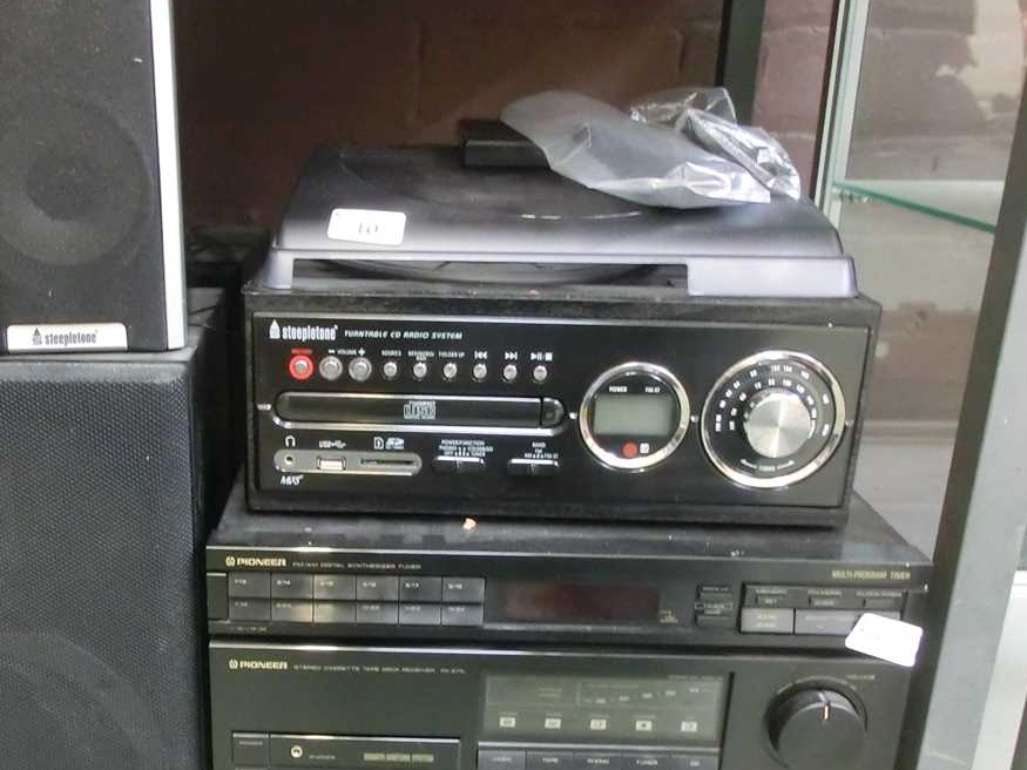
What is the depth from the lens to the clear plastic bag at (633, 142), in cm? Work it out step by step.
Opposite edges: (502, 114), (801, 197)
Actual size parallel to the image plane ~ 19.7 cm
Apparent size = sqrt((801 - 502)**2 + (197 - 114)**2) = 310 px
Focal length ~ 1180 px
Depth = focal length * actual size / apparent size = 1180 * 19.7 / 310 = 75.0 cm
